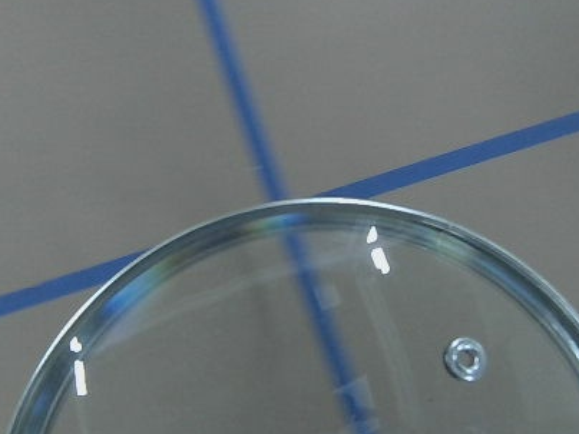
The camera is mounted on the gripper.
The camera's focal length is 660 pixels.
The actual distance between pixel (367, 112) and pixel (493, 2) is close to 89 millimeters.
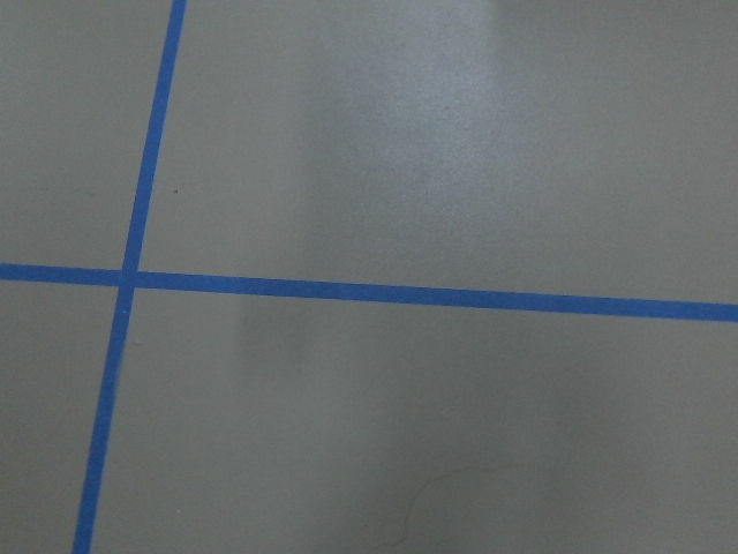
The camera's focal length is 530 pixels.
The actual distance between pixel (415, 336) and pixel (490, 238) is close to 73 millimeters.
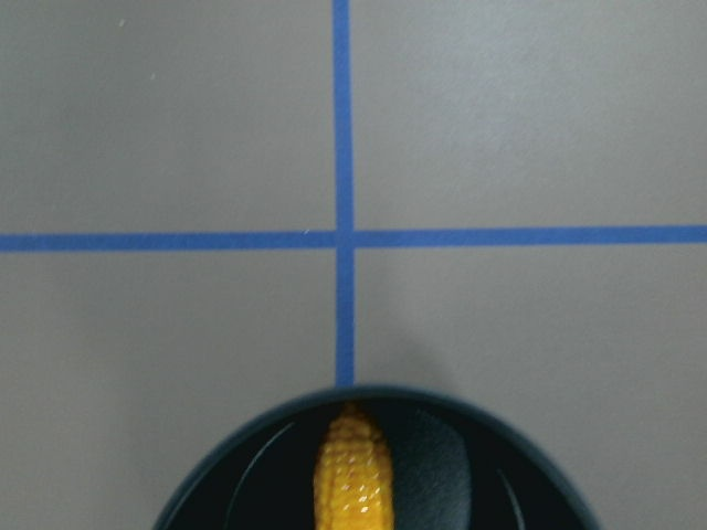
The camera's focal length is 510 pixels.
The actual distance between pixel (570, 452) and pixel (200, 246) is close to 224 millimeters.
